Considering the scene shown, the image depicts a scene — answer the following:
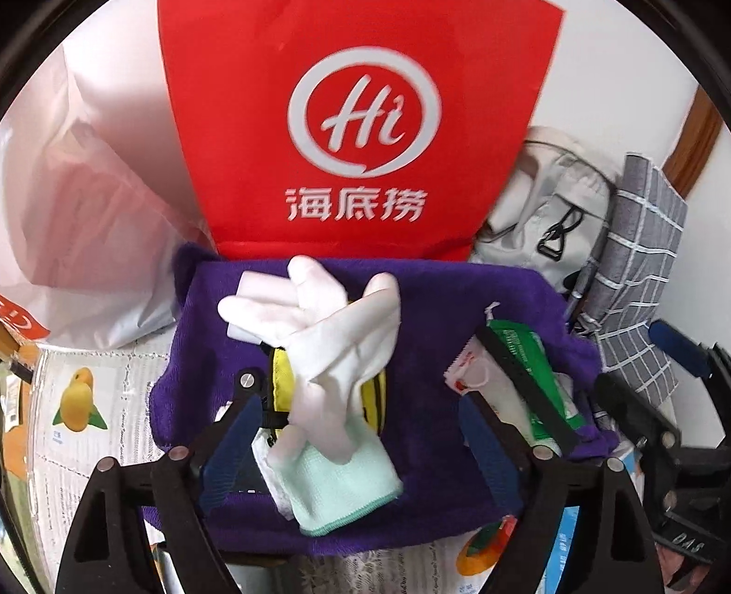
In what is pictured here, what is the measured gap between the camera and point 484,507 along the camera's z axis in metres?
0.139

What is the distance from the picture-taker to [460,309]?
0.252 meters

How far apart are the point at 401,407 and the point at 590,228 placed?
0.256 m

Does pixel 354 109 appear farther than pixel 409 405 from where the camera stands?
No

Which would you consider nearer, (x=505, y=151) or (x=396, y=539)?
(x=396, y=539)

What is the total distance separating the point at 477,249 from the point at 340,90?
0.789 ft

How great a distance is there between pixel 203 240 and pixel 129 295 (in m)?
0.079

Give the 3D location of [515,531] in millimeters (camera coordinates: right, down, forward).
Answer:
(34, 51, 40)

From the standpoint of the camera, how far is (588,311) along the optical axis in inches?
8.81

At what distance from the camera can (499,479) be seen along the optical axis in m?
0.068

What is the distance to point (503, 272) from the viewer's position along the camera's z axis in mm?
256

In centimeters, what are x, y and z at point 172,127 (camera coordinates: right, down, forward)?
(-18.5, -17.1, 19.4)

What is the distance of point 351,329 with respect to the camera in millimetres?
147

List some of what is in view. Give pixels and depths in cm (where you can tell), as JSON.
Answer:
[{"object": "white glove", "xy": [328, 329], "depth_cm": 14.2}, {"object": "yellow pouch", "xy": [282, 376], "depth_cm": 15.6}, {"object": "mint cloth", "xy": [342, 483], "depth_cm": 13.7}, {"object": "purple towel", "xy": [440, 297], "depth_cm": 25.1}, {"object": "fruit-print table cover", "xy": [87, 413]}]

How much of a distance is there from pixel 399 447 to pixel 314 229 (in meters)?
0.171

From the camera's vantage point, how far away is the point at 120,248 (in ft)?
0.458

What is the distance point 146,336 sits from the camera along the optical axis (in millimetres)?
202

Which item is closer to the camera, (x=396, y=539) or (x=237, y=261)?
(x=396, y=539)
